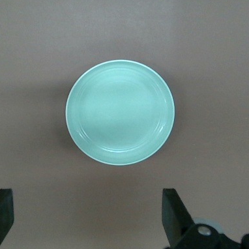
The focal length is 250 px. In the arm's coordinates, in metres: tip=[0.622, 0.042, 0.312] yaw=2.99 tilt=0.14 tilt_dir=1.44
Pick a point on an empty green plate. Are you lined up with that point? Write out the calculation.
Empty green plate: at (119, 112)
Where the gripper would land: (98, 94)
Offset right in the image ≈ 0.040 m
Offset up in the image ≈ -0.036 m
Image right, in the arm's axes = (cos(yaw), sin(yaw)) = (cos(2.99), sin(2.99)) = (-0.989, 0.151)
Image up, in the arm's axes = (-sin(yaw), cos(yaw)) = (-0.151, -0.989)
Move = offset right × image right + offset up × image up = 0.040 × (-0.989, 0.151) + (-0.036) × (-0.151, -0.989) = (-0.034, 0.042) m
Target = tip + move = (0.622, 0.042) + (-0.034, 0.042) = (0.588, 0.084) m
Length of the move = √((-0.034)² + 0.042²) = 0.054 m
Lined up (within 0.02 m)? 0.054 ≥ 0.02, so no
